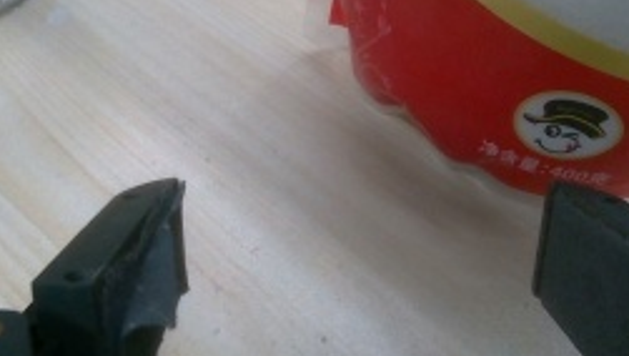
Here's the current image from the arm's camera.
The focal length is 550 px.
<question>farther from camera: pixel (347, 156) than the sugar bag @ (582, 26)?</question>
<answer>Yes</answer>
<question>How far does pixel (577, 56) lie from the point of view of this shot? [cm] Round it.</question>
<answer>~10 cm</answer>
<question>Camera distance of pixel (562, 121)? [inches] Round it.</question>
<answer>~5 in</answer>
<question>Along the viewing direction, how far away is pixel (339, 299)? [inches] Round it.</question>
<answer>~6 in</answer>
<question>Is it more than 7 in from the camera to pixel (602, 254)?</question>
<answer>No</answer>
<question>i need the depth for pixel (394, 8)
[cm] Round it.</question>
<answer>~13 cm</answer>
